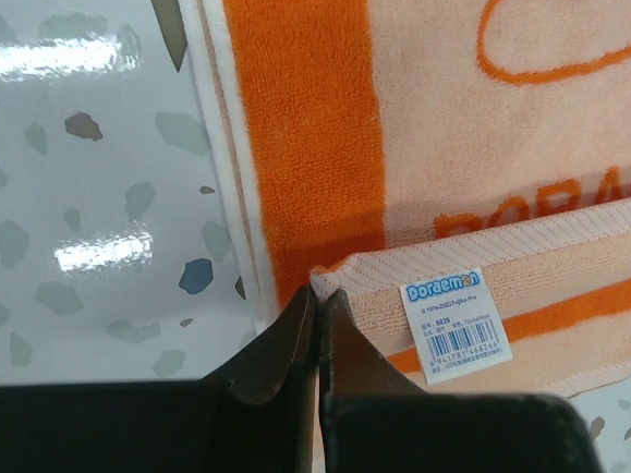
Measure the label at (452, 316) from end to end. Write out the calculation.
Physical span: about 3.5 cm
Opposite edges: (440, 277), (471, 372)
Apparent span = sqrt((471 - 440)^2 + (372 - 277)^2) = 100 px
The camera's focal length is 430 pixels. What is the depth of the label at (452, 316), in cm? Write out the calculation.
Depth = focal length * physical span / apparent span = 430 * 3.5 / 100 = 15.1 cm
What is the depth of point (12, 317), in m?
0.152
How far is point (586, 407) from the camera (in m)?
0.262
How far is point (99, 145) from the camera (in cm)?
14.3
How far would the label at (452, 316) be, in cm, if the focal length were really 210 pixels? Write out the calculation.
Depth = focal length * physical span / apparent span = 210 * 3.5 / 100 = 7.3 cm
